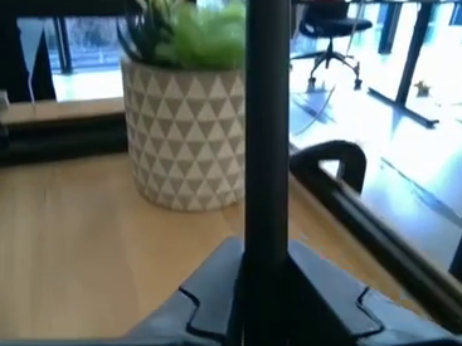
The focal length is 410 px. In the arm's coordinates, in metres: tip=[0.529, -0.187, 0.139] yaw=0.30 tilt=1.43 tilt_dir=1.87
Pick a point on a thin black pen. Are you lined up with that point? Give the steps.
Thin black pen: at (266, 146)
Spot straight below the gripper: (266, 253)
Offset right in the picture: about -0.004 m
Offset up in the picture: about -0.006 m (as if seen from straight overhead; perspective puts the point's pixel above the landing spot)
Picture right, in the arm's axes = (cos(yaw), sin(yaw)) = (cos(0.30), sin(0.30)) = (0.955, 0.296)
Picture up, in the arm's axes = (-sin(yaw), cos(yaw)) = (-0.296, 0.955)
Move = offset right * picture right + offset up * picture up = -0.004 * (0.955, 0.296) + (-0.006) * (-0.296, 0.955) = (-0.002, -0.007) m
Goal = tip + move = (0.529, -0.187) + (-0.002, -0.007) = (0.527, -0.194) m
Length of the move = sqrt((-0.002)^2 + (-0.007)^2) = 0.007 m
Lined up (within 0.02 m)? 0.007 < 0.02, so yes
